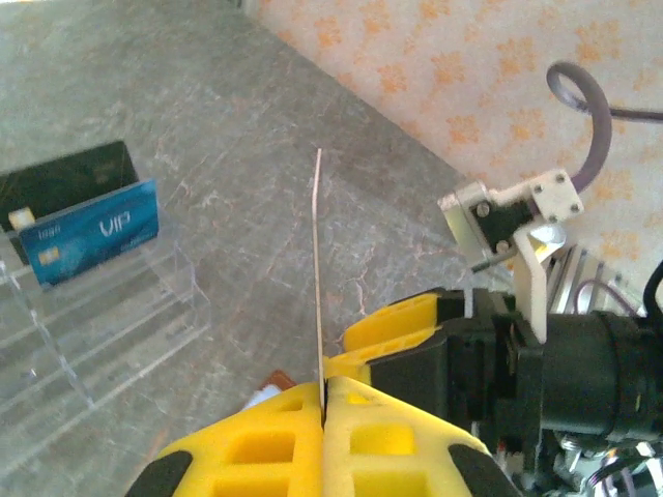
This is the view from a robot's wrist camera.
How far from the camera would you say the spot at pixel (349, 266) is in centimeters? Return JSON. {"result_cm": 42.7}
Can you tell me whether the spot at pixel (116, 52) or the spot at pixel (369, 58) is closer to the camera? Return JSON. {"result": "spot at pixel (116, 52)"}
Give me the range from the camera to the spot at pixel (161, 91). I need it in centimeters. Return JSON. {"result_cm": 49.0}
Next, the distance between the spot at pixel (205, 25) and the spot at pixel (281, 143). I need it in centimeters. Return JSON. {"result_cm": 27.3}
